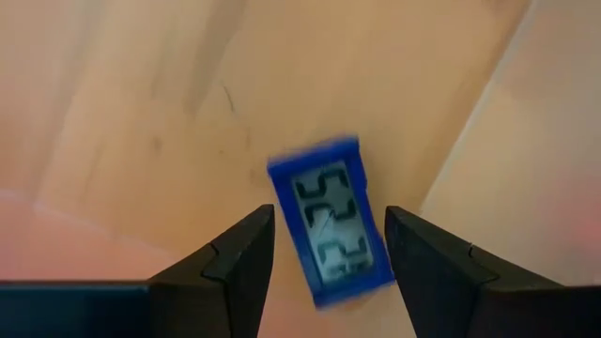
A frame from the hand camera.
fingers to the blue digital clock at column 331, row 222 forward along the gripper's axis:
0.7cm
